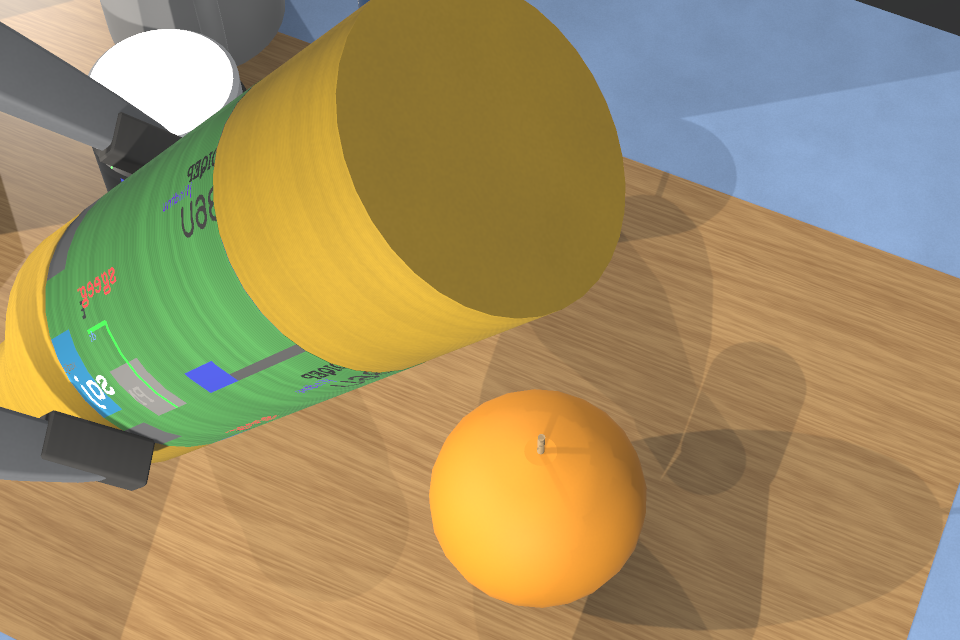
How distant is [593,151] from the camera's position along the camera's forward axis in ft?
0.862

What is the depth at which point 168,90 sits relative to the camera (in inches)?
22.03

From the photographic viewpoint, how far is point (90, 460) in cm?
31.1

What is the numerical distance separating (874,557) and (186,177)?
384mm

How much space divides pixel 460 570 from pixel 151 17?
29.8 cm

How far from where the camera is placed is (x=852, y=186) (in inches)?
26.37

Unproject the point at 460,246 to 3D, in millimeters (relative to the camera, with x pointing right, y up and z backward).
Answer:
(-3, 12, -239)

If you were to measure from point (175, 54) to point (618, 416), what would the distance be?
22.4 centimetres

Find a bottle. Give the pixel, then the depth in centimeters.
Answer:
(328, 229), 23.7 centimeters

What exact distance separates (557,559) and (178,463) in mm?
170

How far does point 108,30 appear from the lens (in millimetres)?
721

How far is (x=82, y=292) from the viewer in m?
0.302

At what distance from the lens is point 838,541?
0.578 meters

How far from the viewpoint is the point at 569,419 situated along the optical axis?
528 millimetres

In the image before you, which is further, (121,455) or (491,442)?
(491,442)

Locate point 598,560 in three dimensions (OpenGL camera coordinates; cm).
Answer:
(4.1, -8.3, -52.0)

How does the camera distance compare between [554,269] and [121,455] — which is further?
[121,455]

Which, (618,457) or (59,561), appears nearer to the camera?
(618,457)
